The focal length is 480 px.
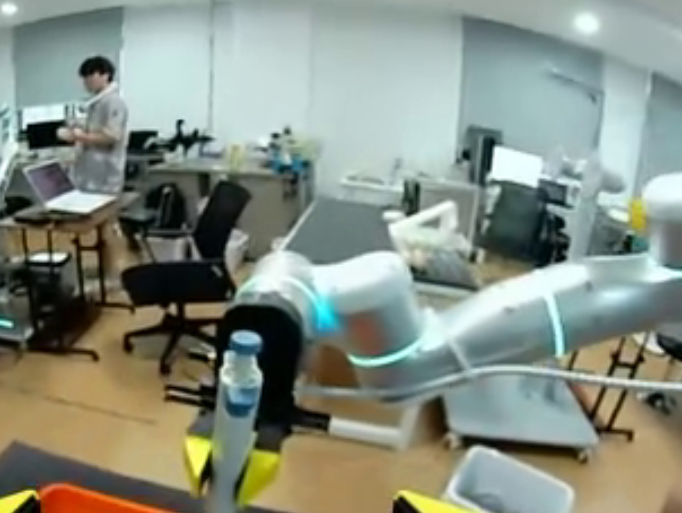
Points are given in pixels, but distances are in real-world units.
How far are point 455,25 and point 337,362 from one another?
13.185ft

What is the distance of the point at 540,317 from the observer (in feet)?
1.593

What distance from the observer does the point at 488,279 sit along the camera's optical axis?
4203 mm

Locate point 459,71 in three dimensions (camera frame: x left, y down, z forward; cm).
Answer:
(-134.2, -195.3, 475.1)

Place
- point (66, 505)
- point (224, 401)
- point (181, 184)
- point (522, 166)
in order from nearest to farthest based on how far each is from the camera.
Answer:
point (224, 401)
point (66, 505)
point (181, 184)
point (522, 166)

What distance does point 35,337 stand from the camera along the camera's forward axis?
2.191 metres

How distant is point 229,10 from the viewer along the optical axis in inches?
183.61

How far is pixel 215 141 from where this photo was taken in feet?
16.130

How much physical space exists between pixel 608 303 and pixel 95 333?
258.0cm

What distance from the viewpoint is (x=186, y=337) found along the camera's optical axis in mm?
2513

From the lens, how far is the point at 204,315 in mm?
2828

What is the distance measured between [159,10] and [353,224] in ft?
13.443

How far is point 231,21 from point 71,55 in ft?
6.578

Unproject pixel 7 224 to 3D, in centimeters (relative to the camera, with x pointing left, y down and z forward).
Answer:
(160.1, -20.6, 194.0)

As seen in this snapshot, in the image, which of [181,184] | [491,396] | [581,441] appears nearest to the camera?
[581,441]

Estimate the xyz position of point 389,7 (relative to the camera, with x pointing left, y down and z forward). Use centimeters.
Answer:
(-65.3, -259.0, 456.6)

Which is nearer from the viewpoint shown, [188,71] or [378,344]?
[378,344]

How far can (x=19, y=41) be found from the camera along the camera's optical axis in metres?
4.676

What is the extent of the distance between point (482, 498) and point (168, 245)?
112.64 inches

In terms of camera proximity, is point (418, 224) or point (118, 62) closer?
point (418, 224)

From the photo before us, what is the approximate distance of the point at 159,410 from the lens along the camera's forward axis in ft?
6.174

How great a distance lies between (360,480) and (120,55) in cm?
511.7

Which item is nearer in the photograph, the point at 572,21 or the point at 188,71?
the point at 572,21
